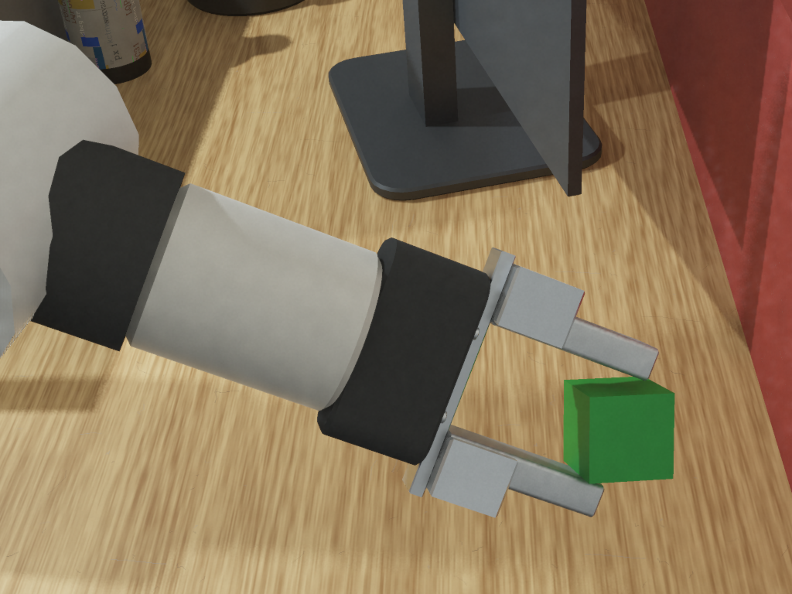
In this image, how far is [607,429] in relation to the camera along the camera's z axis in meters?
0.46

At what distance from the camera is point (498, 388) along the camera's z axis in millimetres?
665

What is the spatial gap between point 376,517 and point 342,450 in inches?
2.07

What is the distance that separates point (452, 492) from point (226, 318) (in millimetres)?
111

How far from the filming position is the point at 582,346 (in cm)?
46.0

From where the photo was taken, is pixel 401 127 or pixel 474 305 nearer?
pixel 474 305

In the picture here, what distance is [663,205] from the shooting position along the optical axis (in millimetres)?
801

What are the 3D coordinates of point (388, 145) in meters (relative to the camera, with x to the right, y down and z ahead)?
(-0.005, -0.111, 0.872)

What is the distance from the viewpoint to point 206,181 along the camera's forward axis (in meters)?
0.87

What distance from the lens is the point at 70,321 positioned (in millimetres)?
419

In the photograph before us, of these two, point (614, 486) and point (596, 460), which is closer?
point (596, 460)

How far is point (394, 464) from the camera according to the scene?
0.62 metres

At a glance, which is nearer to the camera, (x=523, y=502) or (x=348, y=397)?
(x=348, y=397)

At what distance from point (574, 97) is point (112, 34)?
0.50 m

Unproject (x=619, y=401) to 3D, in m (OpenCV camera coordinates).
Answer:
(0.086, 0.040, 0.459)

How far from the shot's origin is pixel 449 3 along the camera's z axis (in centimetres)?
83.8

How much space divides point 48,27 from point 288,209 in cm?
31.8
